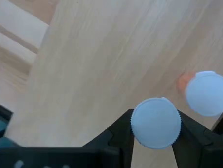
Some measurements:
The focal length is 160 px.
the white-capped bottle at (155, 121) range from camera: 0.083 metres
